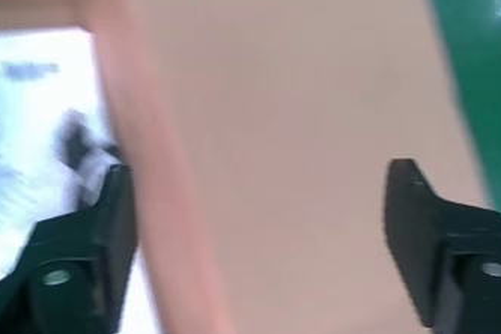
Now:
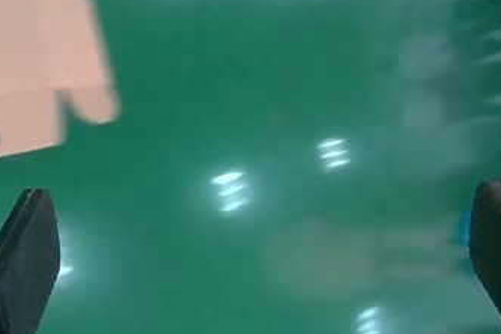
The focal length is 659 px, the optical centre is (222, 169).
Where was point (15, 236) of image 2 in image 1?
on the gripper
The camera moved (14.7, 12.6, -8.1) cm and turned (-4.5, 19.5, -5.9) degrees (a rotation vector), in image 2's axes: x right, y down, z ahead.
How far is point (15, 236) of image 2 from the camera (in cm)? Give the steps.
Match in image 1: it moves with the camera, so can't triangulate
Depth ≈ 12.5 cm
